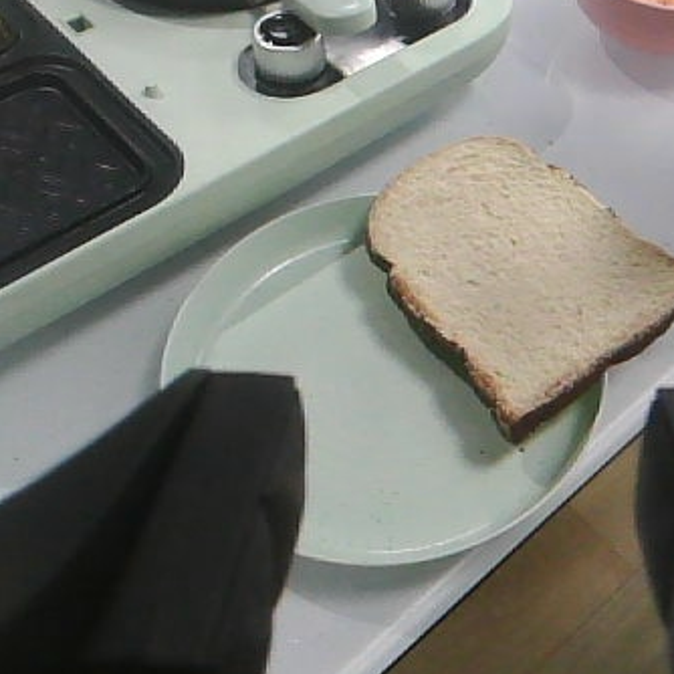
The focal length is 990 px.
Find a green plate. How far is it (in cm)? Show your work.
Position in the image: (414, 477)
Edge pixels: (206, 272), (517, 522)
Size in the image = √((517 − 206)² + (522 − 272)²) = 399 px
Real size ≈ 17.7 cm
Depth = focal length × real size ÷ size in the image = 990 × 17.7 ÷ 399 = 43.9 cm
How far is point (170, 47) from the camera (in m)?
0.49
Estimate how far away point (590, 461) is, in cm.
42.0
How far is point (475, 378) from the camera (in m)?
0.40
